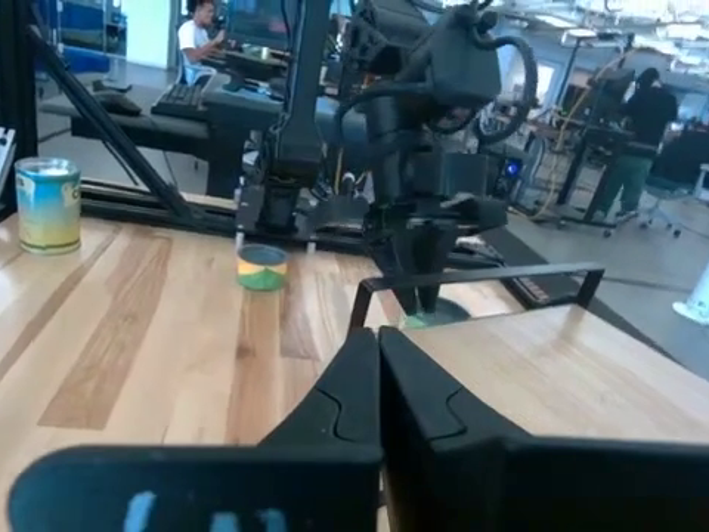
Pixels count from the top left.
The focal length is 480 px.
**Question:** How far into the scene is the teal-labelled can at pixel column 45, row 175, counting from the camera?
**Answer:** 53.1 cm

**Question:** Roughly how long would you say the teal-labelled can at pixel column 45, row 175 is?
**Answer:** 11.0 cm

